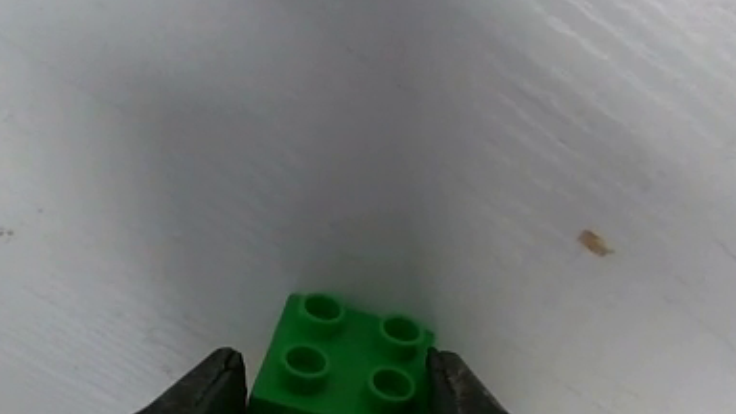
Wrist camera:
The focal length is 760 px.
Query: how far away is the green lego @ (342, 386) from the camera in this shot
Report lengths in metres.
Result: ~0.139 m
